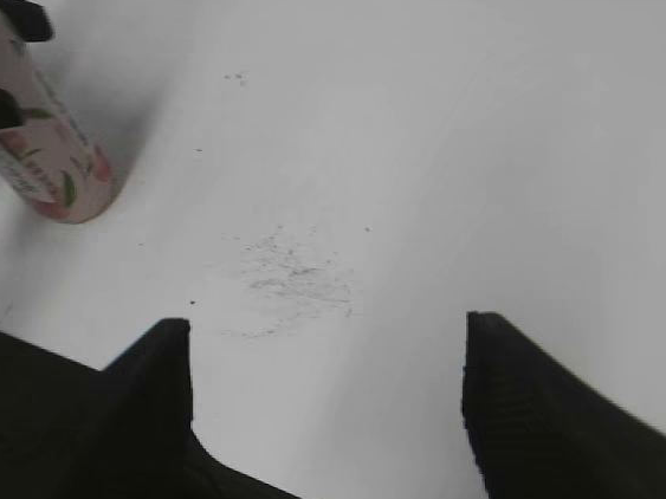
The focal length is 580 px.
Question: Taking the spot at 479,326 as the closer one, how much farther is the spot at 428,131?
Answer: 0.354 m

Question: Taking the spot at 157,453 as the closer one, how much farther is the spot at 335,115?
Answer: 0.371 m

Question: Taking the spot at 484,396 as the closer one, how much farther is the spot at 288,487?
Answer: 0.258 m

Question: How far is the spot at 335,115 away from the spot at 625,157?
Answer: 0.231 m

Question: How far does the spot at 625,157 lie from the point of view of this shot?
Answer: 0.455 m

